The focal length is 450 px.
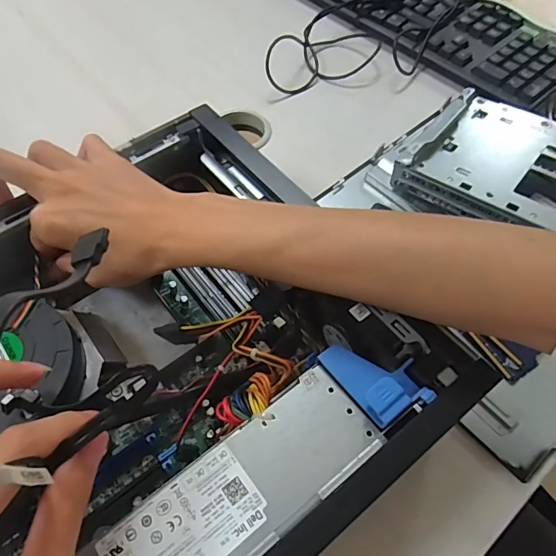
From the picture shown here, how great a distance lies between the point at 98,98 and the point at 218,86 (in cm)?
13.9

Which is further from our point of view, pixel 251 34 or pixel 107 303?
pixel 251 34

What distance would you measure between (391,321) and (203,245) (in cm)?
11.9

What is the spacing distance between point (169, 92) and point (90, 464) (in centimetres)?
44.9

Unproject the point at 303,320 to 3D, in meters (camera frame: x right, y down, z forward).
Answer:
(0.019, 0.032, 0.332)

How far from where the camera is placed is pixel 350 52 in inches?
21.59

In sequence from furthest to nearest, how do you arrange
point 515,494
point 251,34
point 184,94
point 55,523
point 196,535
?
point 251,34
point 184,94
point 515,494
point 196,535
point 55,523

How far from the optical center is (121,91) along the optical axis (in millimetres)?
515

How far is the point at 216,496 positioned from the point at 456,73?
0.515m

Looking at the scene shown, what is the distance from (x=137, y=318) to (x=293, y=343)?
118 mm

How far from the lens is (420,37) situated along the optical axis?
548 millimetres

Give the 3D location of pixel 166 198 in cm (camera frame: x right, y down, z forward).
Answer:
(-7.2, -5.1, 28.2)

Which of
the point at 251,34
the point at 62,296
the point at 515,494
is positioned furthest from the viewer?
the point at 251,34

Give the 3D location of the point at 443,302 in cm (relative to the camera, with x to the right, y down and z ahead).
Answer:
(8.4, 1.2, 23.4)

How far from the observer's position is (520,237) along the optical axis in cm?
22.1

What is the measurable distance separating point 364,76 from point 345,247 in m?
0.376

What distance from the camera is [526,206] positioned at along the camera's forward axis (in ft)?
1.183

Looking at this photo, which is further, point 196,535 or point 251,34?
point 251,34

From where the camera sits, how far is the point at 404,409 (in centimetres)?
24.2

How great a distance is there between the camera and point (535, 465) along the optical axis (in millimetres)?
315

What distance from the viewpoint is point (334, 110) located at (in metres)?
0.510

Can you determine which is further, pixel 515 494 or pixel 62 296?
pixel 62 296

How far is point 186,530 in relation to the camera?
8.53 inches
